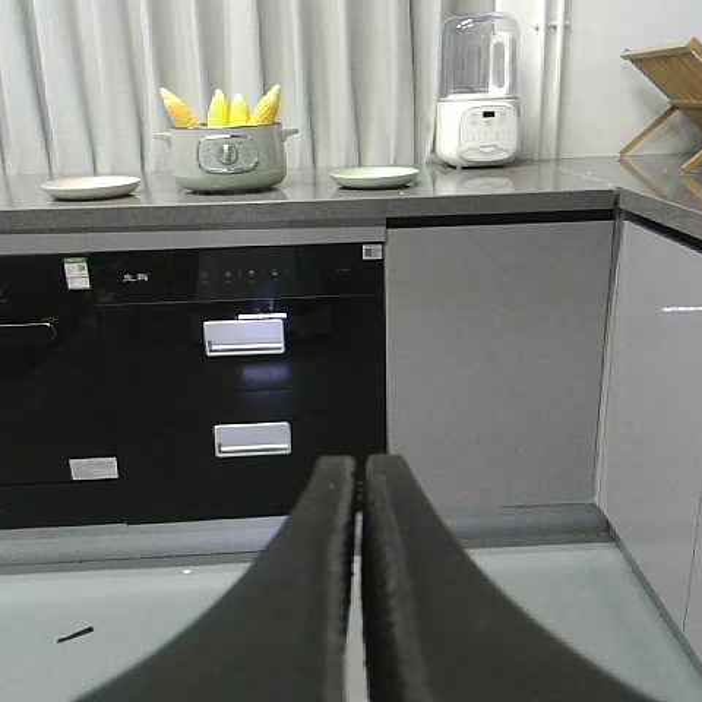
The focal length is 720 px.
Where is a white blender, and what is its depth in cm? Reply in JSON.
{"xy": [477, 91], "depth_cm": 183.2}
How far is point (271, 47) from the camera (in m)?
1.916
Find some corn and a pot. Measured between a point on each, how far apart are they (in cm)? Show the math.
Corn: at (182, 116), depth ≈ 151.0 cm
Pot: at (214, 160), depth ≈ 145.0 cm
Gap across the image ≈ 13.1 cm
Depth gap = 151.0 − 145.0 = 6.0 cm
Distance = √(gap across the image² + depth gap²) = √(13.1² + 6.0²) = 14.4 cm
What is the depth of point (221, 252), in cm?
143.6
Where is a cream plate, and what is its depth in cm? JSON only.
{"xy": [94, 186], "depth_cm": 147.3}
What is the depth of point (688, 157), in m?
1.874
